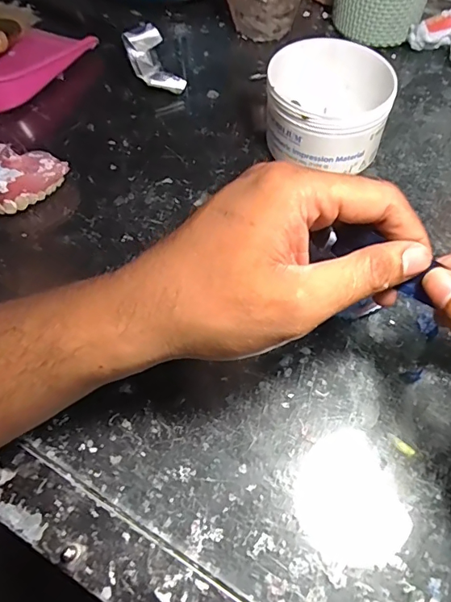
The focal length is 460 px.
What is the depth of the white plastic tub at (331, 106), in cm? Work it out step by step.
Edges: (331, 37), (331, 172)
Real size ≈ 10.3 cm
Apparent size = 172 − 37 = 135 px
Distance = focal length × real size ÷ apparent size = 460 × 10.3 ÷ 135 = 35.1 cm
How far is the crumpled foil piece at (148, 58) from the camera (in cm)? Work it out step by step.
Edges: (141, 24), (179, 94)
Real size ≈ 7.1 cm
Apparent size = √((179 − 141)² + (94 − 24)²) = 80 px
Distance = focal length × real size ÷ apparent size = 460 × 7.1 ÷ 80 = 40.8 cm
